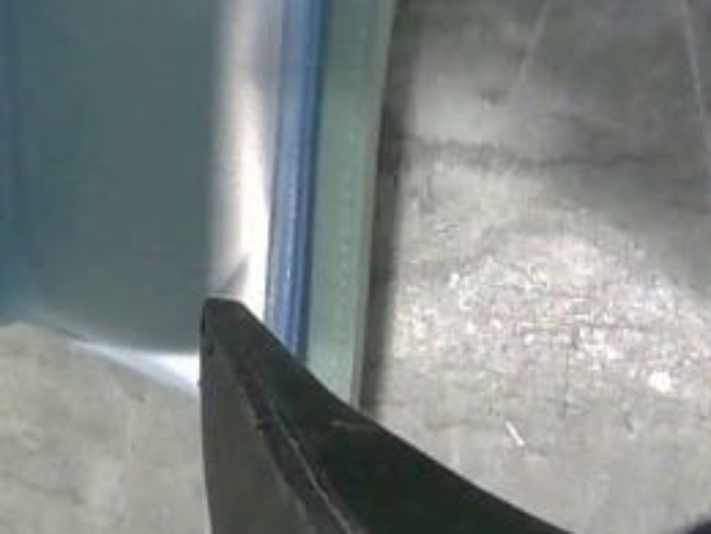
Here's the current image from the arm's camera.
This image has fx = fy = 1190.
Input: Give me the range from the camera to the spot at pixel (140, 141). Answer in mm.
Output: 193 mm
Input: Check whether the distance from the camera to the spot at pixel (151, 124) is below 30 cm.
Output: yes
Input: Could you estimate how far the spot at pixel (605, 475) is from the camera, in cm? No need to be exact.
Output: 19 cm
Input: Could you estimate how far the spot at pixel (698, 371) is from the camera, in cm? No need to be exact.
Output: 17 cm
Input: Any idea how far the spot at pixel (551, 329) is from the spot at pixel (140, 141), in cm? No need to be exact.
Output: 7 cm
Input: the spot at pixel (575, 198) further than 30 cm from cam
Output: no
